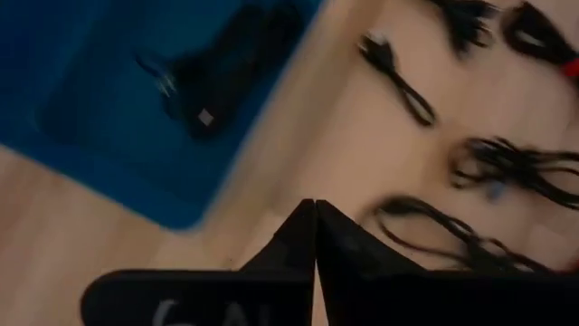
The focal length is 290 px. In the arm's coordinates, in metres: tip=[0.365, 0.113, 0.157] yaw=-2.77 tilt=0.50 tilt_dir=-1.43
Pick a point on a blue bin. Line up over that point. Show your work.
Blue bin: pixel (85, 121)
Where the gripper would land: (280, 209)
Gap right in the image ≈ -0.173 m
Gap up in the image ≈ 0.076 m
Image right, in the arm's axes = (cos(yaw), sin(yaw)) = (cos(-2.77), sin(-2.77)) = (-0.932, -0.363)
Image up, in the arm's axes = (-sin(yaw), cos(yaw)) = (0.363, -0.932)
Move = gap right × image right + gap up × image up = -0.173 × (-0.932, -0.363) + 0.076 × (0.363, -0.932) = (0.189, -0.008) m
Target = tip + move = (0.365, 0.113) + (0.189, -0.008) = (0.554, 0.105) m
Distance to move = √(0.189² + (-0.008)²) = 0.189 m
Lined up already (within 0.02 m)? 0.189 ≥ 0.02, so no
